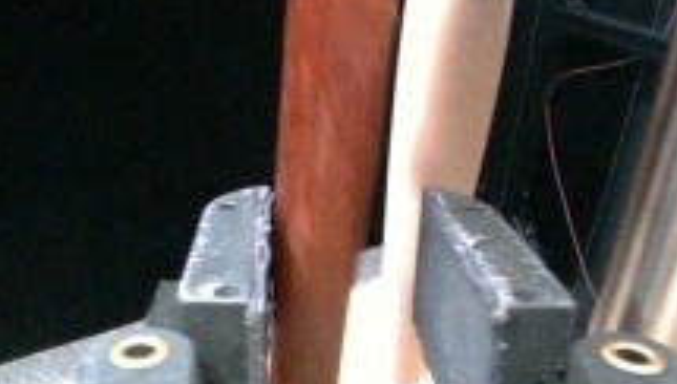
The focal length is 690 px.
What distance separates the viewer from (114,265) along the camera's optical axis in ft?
4.033

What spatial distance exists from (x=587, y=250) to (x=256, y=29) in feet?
2.808

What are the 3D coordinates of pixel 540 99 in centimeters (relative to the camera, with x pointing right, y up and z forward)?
(41.1, 19.2, 145.4)

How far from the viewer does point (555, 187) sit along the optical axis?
5.039 feet

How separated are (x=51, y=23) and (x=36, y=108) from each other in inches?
5.34

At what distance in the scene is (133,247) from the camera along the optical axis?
1.234 meters

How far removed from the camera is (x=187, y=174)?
4.046 feet

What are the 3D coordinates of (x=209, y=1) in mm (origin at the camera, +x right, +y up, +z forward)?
(-215, 316, 1120)

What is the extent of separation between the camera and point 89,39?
103.6cm

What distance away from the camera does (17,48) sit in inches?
38.59

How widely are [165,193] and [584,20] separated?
32.67 inches

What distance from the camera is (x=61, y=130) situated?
3.509 ft

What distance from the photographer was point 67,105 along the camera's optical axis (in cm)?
105.9

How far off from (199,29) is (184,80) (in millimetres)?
89

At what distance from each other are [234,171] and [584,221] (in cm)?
76.0

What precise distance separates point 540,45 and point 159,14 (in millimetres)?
745

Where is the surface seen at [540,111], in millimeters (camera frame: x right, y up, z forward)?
(416, 167, 1469)

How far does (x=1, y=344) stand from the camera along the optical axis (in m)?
1.170
